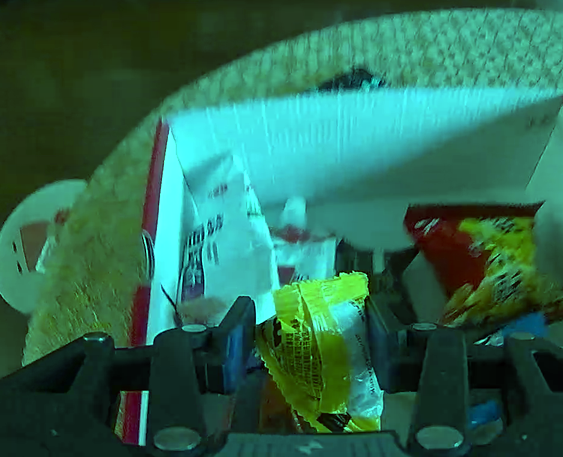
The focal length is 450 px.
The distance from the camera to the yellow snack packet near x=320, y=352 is 5.1 in.
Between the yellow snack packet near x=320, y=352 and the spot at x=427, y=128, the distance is 8.1 in.
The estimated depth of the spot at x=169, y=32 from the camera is 53.9 in.
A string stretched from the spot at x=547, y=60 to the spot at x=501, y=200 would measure 9.3 in.
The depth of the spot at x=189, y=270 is 10.8 in.
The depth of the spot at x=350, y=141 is 11.6 in.
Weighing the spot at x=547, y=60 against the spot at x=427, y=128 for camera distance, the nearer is the spot at x=427, y=128.
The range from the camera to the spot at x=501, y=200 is 13.2 in.
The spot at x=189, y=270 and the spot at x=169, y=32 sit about 52.2 in from each other.
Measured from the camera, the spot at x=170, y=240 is 10.4 in away.
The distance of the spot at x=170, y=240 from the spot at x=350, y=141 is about 5.2 in.
